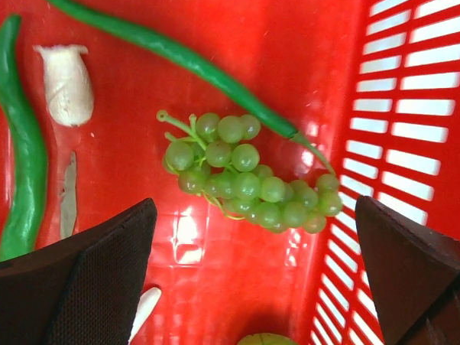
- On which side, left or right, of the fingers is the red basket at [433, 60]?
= right
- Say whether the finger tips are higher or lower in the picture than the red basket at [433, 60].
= lower
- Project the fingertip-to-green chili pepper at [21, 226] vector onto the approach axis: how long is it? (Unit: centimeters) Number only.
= 2.8
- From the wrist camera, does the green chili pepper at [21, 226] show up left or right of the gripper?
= left
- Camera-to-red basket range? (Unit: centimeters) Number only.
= 18.7
